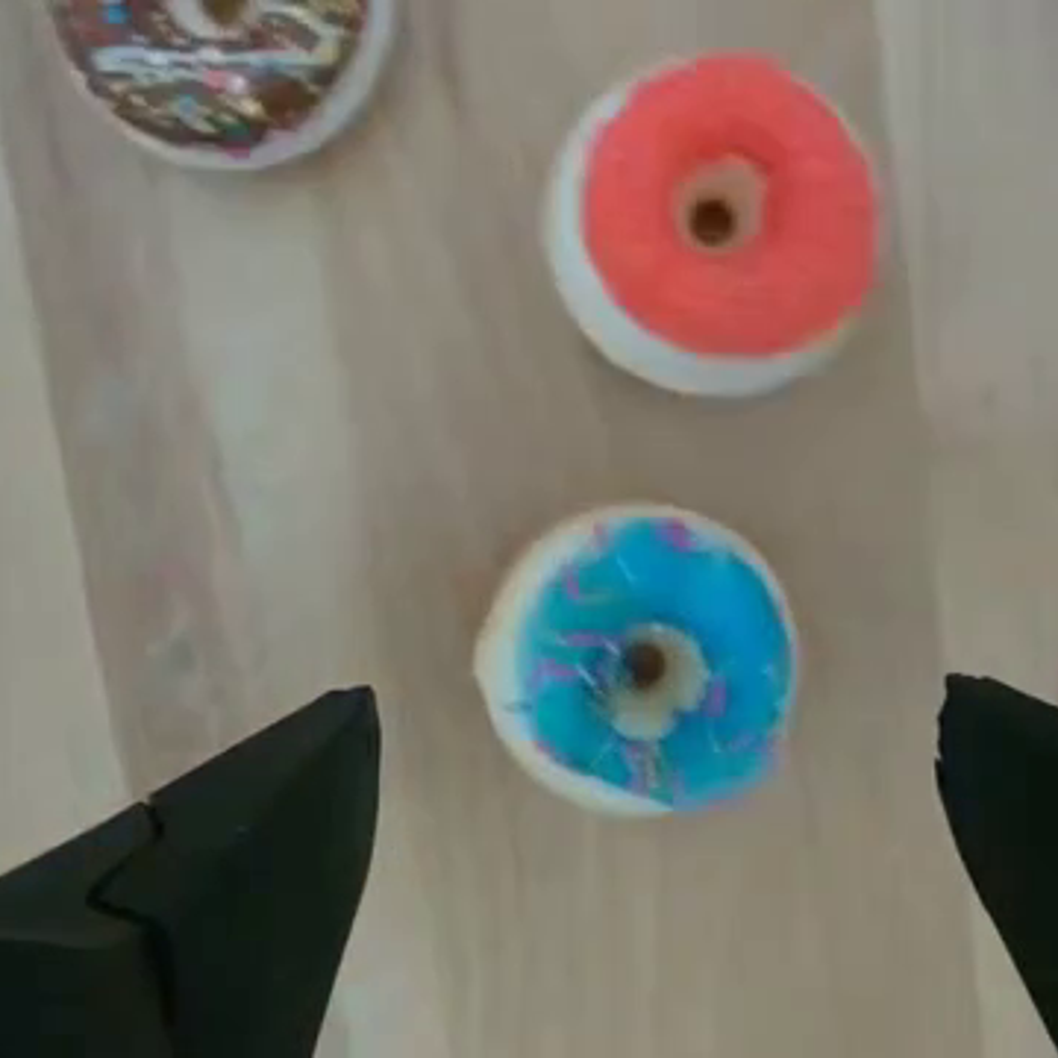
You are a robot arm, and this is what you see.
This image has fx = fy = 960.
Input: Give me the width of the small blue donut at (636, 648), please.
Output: Around 4.8 cm
